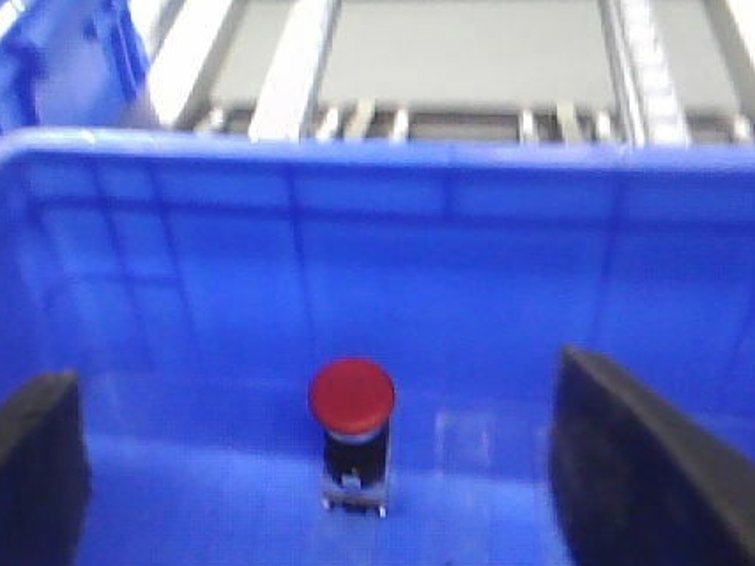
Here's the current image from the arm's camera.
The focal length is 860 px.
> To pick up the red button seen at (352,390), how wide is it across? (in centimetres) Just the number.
3.6
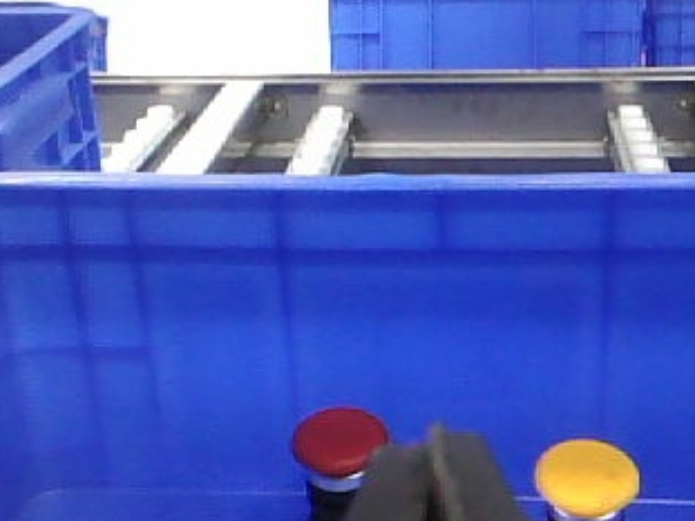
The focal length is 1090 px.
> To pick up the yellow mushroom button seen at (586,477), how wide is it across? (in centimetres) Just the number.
3.6
